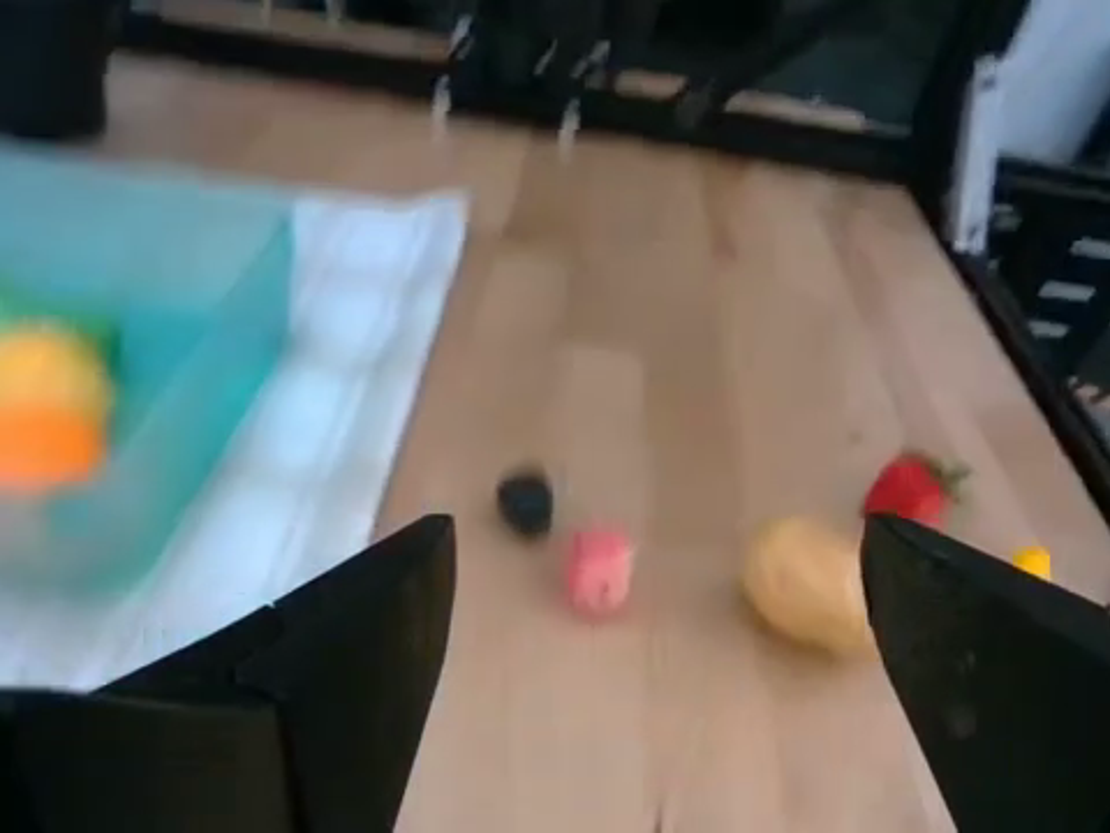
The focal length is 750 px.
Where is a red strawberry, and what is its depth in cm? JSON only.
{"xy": [909, 494], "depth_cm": 32.6}
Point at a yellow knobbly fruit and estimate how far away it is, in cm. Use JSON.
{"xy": [31, 362], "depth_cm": 26.7}
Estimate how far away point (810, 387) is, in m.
0.409
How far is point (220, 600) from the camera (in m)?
0.254
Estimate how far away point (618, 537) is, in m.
0.282
